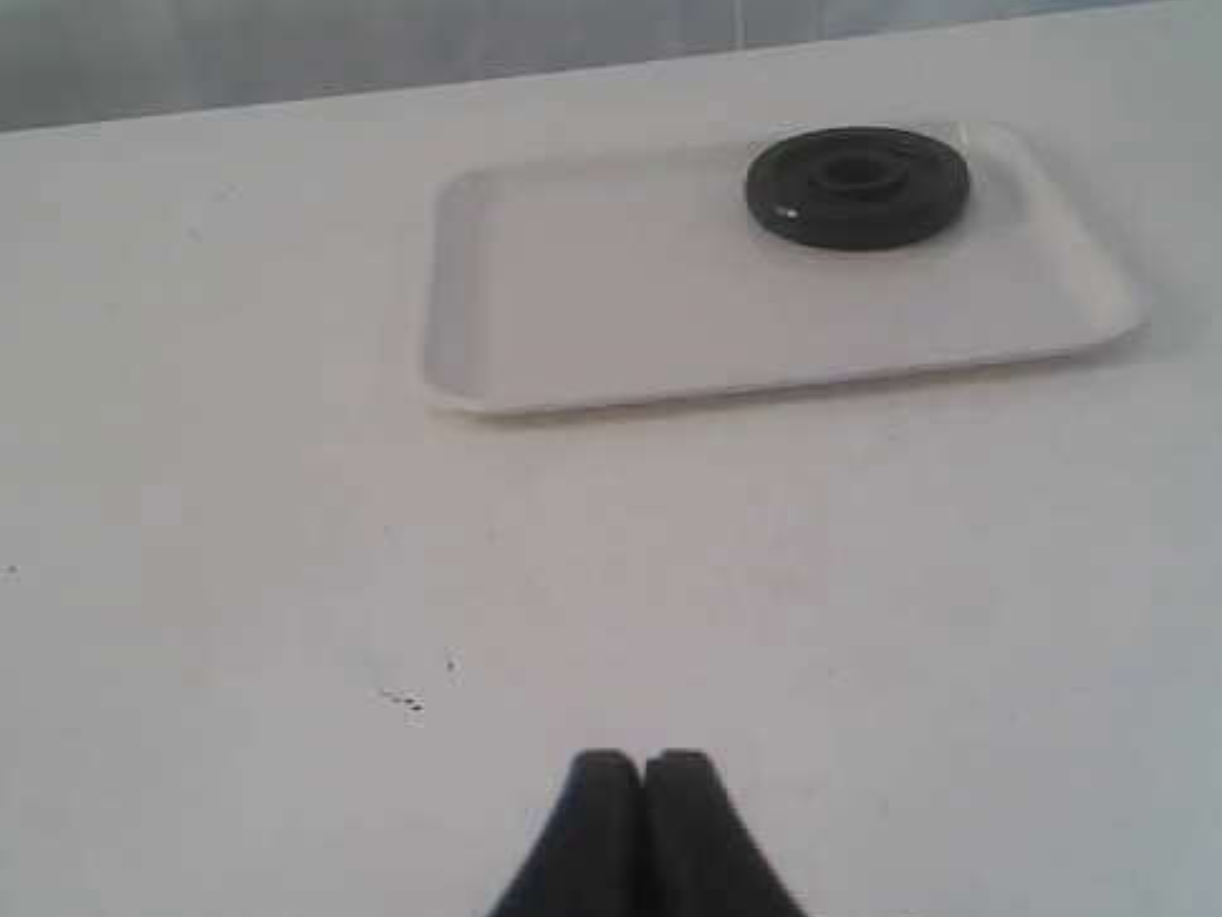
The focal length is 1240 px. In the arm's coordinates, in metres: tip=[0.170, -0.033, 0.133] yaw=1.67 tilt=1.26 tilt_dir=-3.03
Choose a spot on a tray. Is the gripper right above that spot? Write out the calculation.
Tray: pixel (627, 289)
Where the gripper would land: below the image
Gap right in the image ~ -0.004 m
Gap up in the image ~ 0.360 m
Image right, in the arm's axes = (cos(yaw), sin(yaw)) = (cos(1.67), sin(1.67)) = (-0.099, 0.995)
Image up, in the arm's axes = (-sin(yaw), cos(yaw)) = (-0.995, -0.099)
Move = gap right * image right + gap up * image up = -0.004 * (-0.099, 0.995) + 0.360 * (-0.995, -0.099) = (-0.358, -0.040) m
Goal = tip + move = (0.170, -0.033) + (-0.358, -0.040) = (-0.188, -0.073) m
Distance to move = sqrt((-0.358)**2 + (-0.040)**2) = 0.360 m
Lined up (within 0.02 m)? 0.360 >= 0.02, so no
